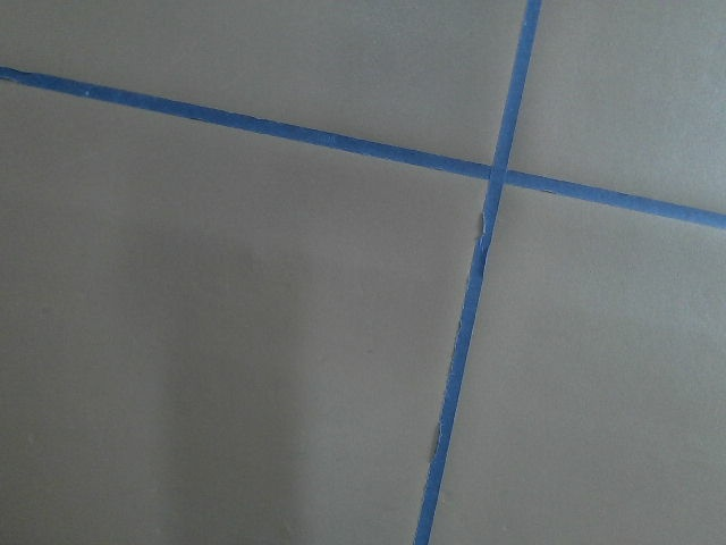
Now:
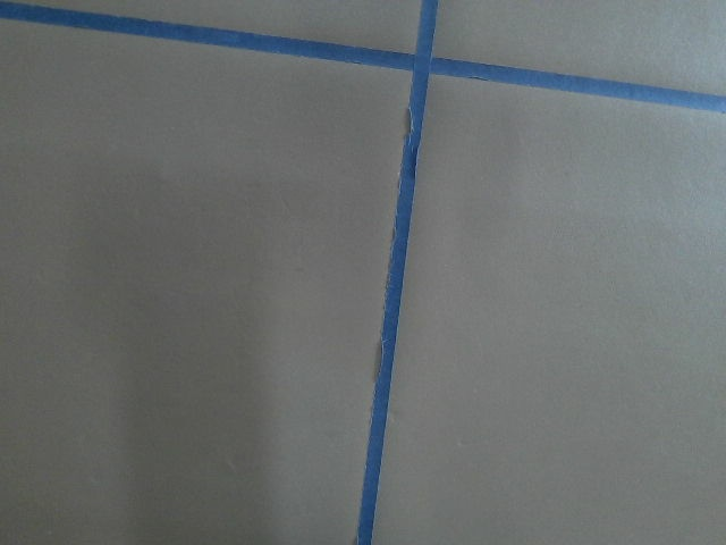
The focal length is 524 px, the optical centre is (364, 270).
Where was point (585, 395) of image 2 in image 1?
[627, 492]
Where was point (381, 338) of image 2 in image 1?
[439, 422]
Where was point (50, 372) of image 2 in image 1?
[132, 426]
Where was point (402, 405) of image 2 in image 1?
[453, 487]
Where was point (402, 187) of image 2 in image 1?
[470, 284]
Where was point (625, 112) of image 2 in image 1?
[680, 232]
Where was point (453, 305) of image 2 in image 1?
[508, 397]
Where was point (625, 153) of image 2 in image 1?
[678, 269]
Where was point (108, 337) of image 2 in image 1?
[188, 398]
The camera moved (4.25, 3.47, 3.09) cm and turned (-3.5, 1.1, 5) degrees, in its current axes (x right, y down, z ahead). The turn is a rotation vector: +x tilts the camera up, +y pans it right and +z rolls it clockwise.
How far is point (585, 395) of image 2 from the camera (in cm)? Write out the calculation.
Same point in image 1: (627, 492)
Lens distortion: small
Corrected for the turn = (627, 492) rotated by (3.5, -1.1, -5) degrees = (625, 431)
Parallax in x = 625 - 585 = 40 px
Pixels from centre = 625 - 364 = 261 px
Depth = (focal length × move right - pixels from centre × move ahead) / parallax = (524 × 4.25 - 261 × 3.09) / 40 = (2227 - 806.49) / 40 = 1420.51 / 40 = 35.5 cm
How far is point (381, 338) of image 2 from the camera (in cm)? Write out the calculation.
Same point in image 1: (439, 422)
Lens distortion: small
Corrected for the turn = (439, 422) rotated by (3.5, -1.1, -5) degrees = (439, 381)
Parallax in x = 439 - 381 = 58 px
Pixels from centre = 439 - 364 = 75 px
Depth = (focal length × move right - pixels from centre × move ahead) / parallax = (524 × 4.25 - 75 × 3.09) / 58 = (2227 - 231.75) / 58 = 1995.25 / 58 = 34.4 cm
